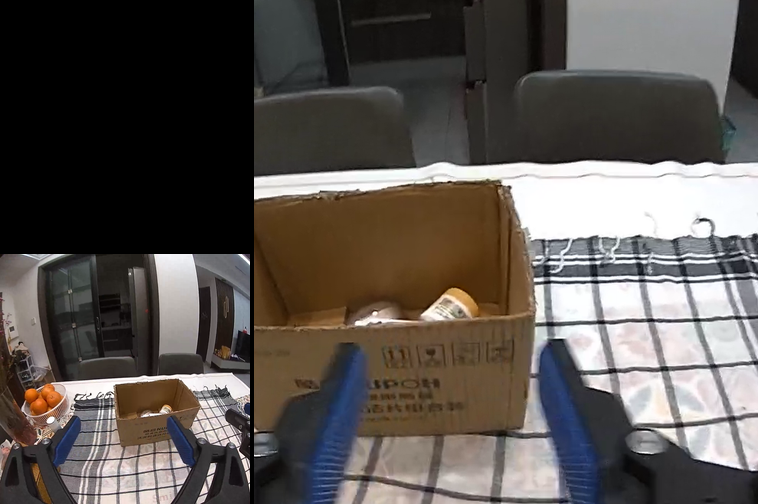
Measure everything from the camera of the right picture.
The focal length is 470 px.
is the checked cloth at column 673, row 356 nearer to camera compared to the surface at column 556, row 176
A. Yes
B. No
A. Yes
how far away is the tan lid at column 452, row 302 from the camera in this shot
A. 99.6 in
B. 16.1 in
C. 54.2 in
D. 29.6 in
B. 16.1 in
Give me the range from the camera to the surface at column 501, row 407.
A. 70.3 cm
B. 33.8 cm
B. 33.8 cm
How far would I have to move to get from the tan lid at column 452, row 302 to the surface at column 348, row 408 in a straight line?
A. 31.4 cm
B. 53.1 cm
A. 31.4 cm
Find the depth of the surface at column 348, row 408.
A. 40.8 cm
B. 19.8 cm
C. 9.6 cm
C. 9.6 cm
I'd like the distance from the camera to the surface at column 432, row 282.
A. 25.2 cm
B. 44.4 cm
B. 44.4 cm
